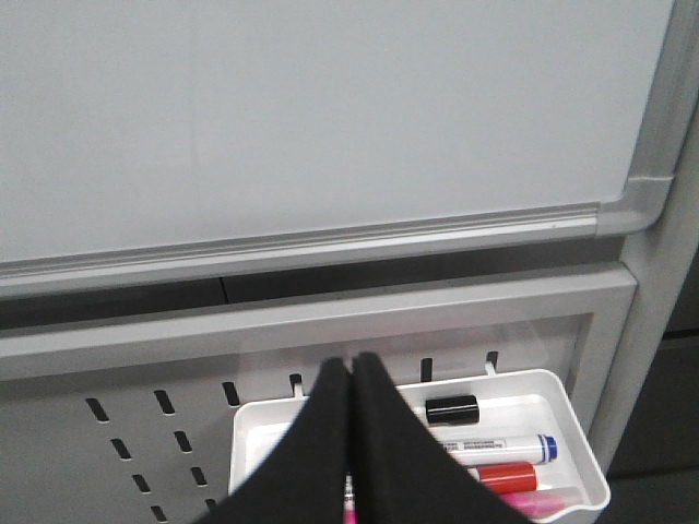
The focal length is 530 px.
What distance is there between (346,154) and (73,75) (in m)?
0.112

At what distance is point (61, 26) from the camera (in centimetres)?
19.6

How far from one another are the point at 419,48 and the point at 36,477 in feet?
1.204

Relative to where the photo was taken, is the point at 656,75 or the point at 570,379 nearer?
the point at 656,75

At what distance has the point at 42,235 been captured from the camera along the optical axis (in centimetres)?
24.7

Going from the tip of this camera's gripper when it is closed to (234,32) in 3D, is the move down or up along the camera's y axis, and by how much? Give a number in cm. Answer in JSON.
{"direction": "up", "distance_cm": 11.5}

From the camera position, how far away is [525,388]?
0.332 meters

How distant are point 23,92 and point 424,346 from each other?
0.246 metres

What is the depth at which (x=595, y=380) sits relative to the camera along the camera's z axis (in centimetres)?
35.3

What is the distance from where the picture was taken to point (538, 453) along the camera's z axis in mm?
303

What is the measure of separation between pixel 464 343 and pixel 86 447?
256 millimetres

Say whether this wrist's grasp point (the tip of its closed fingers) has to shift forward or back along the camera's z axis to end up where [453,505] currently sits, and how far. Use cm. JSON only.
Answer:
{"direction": "back", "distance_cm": 5.4}

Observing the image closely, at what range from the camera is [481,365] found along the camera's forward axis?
0.345 m

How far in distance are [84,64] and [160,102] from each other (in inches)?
1.14

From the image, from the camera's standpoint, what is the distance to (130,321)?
0.292 metres

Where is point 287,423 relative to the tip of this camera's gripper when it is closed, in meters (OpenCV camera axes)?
(-0.042, 0.076, 0.218)

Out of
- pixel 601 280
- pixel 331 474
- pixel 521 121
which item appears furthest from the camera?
pixel 601 280

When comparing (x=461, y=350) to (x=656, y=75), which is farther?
(x=461, y=350)

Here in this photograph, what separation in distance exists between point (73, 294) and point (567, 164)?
0.251 meters

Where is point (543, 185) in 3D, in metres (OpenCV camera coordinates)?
(0.092, -0.032, 0.260)

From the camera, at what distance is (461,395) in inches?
13.39

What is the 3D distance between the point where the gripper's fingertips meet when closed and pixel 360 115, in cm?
14.7

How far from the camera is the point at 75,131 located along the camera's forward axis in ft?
0.718

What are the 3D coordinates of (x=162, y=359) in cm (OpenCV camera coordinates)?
(-10.6, 6.0, 29.7)

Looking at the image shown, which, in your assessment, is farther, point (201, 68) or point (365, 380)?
point (201, 68)

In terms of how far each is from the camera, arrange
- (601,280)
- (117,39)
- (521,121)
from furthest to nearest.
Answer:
(601,280), (521,121), (117,39)

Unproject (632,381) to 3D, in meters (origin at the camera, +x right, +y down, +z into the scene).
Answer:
(0.180, 0.084, 0.348)
